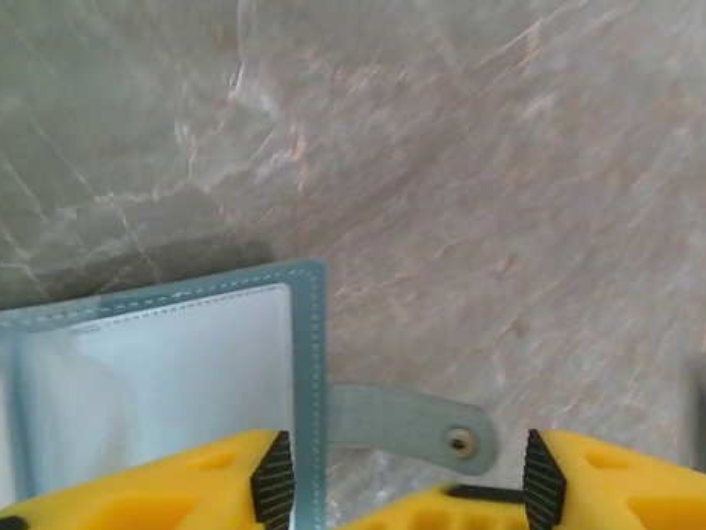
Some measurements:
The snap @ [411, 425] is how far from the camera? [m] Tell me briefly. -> About 0.188 metres.
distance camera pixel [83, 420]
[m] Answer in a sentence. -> I'd say 0.141 metres.
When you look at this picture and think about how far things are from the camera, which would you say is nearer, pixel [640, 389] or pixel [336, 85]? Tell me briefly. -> Looks like pixel [336, 85].
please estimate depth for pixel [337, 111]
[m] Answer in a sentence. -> I'd estimate 0.176 metres.
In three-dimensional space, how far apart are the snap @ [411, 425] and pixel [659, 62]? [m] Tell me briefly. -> About 0.264 metres, straight-line.
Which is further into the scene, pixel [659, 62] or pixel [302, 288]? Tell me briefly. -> Probably pixel [659, 62].
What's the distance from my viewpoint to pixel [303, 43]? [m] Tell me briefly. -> Maybe 0.163 metres.
